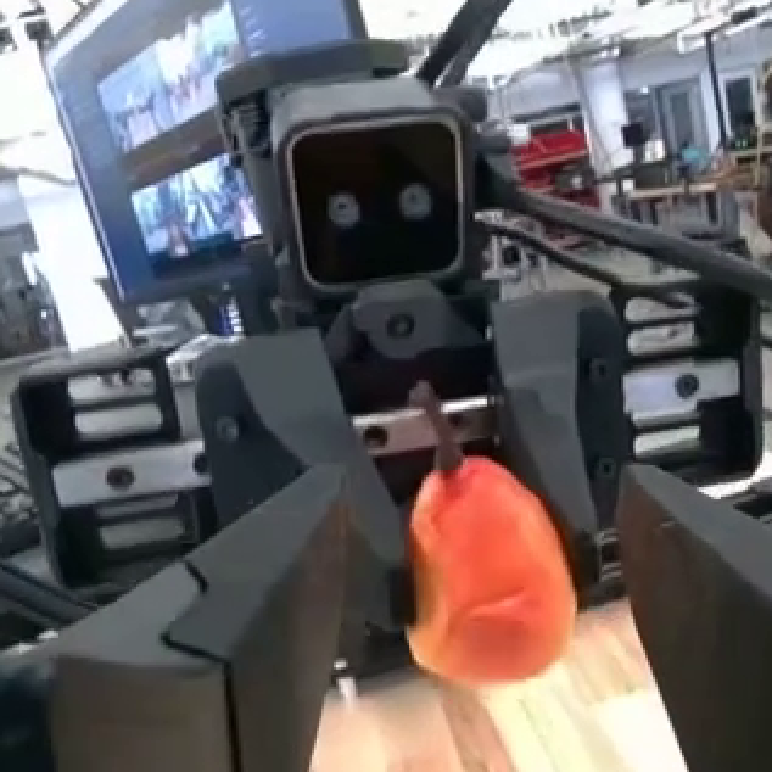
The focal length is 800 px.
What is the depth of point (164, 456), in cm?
19.3
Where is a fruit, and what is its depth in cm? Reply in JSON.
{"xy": [480, 566], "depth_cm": 11.1}
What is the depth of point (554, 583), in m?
0.110
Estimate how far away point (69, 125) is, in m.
1.196
